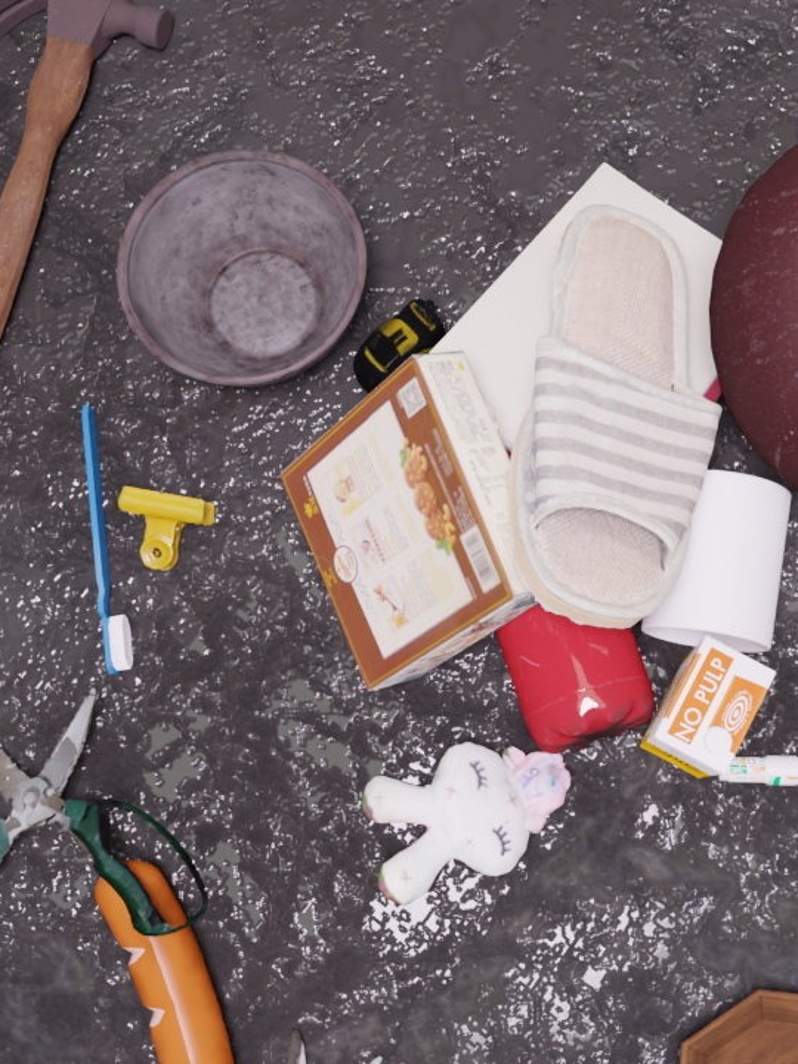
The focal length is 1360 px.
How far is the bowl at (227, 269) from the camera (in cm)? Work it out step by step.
Edge pixels: (116, 269), (367, 269)
Physical size ≈ 15.2 cm
Size in pixels = 367 - 116 = 251 px
Depth = focal length × physical size / size in pixels = 1360 × 15.2 / 251 = 82.4 cm
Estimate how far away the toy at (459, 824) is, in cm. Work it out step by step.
Edge pixels: (366, 817), (562, 757)
Physical size ≈ 11.6 cm
Size in pixels = √((562 - 366)² + (817 - 757)²) = 205 px
Depth = focal length × physical size / size in pixels = 1360 × 11.6 / 205 = 77.0 cm
